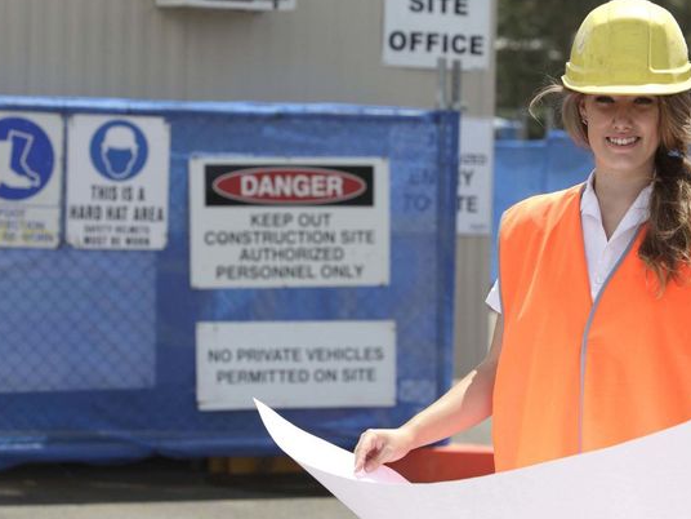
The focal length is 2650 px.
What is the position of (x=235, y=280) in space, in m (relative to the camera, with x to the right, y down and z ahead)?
(-0.56, 0.11, 13.55)

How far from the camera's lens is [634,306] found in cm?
487

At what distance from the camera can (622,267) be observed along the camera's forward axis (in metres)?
4.92

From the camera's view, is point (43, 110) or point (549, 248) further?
point (43, 110)

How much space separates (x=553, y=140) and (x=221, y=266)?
18.9 meters

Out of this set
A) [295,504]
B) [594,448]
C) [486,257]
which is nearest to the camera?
[594,448]

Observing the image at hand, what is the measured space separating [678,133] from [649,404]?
53 centimetres

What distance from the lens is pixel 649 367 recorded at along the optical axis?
4.84 m

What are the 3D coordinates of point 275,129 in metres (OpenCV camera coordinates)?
(-0.36, -0.67, 13.62)

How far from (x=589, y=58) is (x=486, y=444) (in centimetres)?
1044

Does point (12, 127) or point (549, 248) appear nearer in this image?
point (549, 248)

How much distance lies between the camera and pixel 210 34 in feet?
54.6

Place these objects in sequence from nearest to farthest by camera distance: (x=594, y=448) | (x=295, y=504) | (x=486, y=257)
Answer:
(x=594, y=448), (x=295, y=504), (x=486, y=257)

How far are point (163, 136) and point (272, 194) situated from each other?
632 millimetres

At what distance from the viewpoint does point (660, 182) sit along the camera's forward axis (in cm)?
501

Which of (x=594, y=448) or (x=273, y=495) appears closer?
(x=594, y=448)

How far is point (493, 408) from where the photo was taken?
5377mm

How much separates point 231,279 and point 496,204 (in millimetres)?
20354

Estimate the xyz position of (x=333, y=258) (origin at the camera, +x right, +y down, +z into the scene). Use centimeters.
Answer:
(-6, 0, 1367)

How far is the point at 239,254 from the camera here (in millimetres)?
13527

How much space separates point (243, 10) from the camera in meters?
16.7

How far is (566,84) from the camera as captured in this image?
16.7ft

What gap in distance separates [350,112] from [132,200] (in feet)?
4.01
